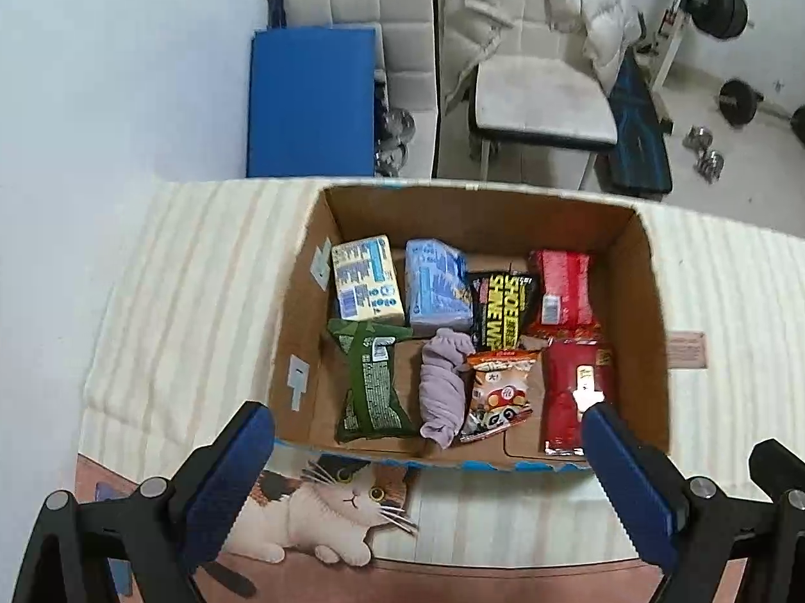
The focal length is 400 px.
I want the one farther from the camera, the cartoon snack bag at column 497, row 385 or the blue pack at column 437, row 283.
The blue pack.
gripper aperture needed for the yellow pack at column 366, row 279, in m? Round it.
Roughly 0.06 m.
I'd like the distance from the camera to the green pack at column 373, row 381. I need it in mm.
Roughly 335 mm.
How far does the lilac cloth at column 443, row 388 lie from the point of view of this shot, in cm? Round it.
Roughly 35 cm.
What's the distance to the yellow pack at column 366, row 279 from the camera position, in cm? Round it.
Roughly 39 cm.
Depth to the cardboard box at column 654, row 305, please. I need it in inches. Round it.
Roughly 12 in.
